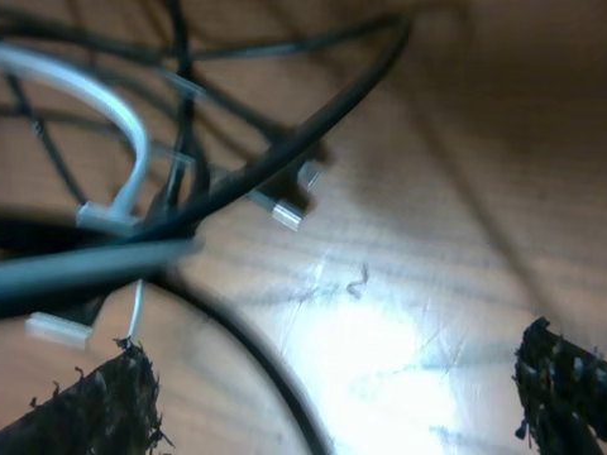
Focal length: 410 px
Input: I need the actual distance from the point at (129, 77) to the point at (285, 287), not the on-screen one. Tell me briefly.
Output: Close to 0.125 m.
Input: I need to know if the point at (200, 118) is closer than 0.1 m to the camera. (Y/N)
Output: N.
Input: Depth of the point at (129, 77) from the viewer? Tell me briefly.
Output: Approximately 0.200 m.
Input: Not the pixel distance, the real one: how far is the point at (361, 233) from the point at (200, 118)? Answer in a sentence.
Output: They're about 0.091 m apart.
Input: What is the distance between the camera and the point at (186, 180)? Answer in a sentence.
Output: The depth is 0.198 m.
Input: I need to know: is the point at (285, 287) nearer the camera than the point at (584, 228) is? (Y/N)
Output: N.
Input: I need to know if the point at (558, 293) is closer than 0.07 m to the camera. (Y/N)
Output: N.
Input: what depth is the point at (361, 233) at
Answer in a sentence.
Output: It's roughly 0.174 m from the lens.
